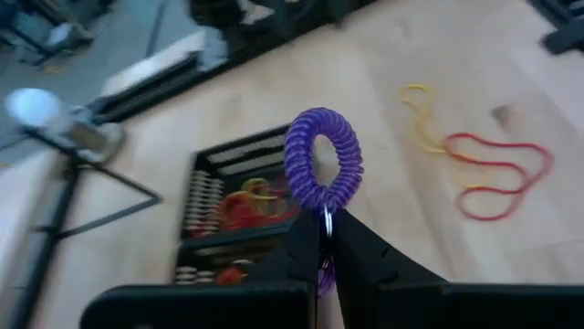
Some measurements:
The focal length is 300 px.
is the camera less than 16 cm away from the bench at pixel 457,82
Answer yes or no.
no
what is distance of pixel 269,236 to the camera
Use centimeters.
approx. 26.3 cm
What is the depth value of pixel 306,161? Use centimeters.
approx. 10.0 cm
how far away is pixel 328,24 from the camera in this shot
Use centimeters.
approx. 46.1 cm
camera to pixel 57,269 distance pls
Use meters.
approx. 0.450 m
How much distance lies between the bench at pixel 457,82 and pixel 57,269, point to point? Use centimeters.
approx. 61.1 cm
